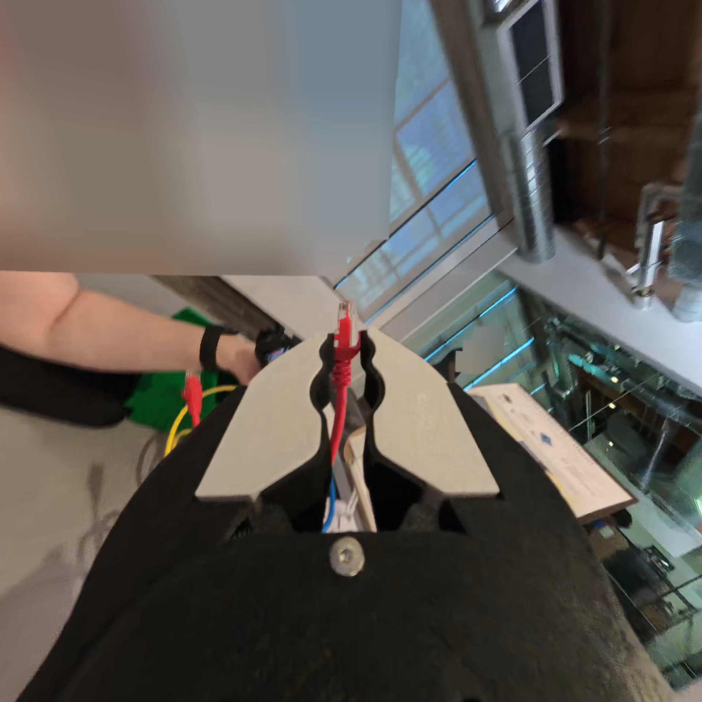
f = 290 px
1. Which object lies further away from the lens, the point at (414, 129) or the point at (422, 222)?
Of the point at (414, 129) and the point at (422, 222), the one sitting further away is the point at (422, 222).
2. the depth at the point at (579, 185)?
The point at (579, 185) appears at a camera distance of 310 cm.
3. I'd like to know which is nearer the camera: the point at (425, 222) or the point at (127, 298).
In the depth comparison of the point at (425, 222) and the point at (127, 298), the closer one is the point at (127, 298).
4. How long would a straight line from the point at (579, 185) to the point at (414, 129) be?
In the real scene, the point at (579, 185) and the point at (414, 129) are separated by 188 cm, point to point.
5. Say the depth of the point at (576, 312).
The range from the camera to the point at (576, 312) is 278 cm.
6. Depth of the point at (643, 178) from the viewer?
In camera coordinates, the point at (643, 178) has a depth of 253 cm.
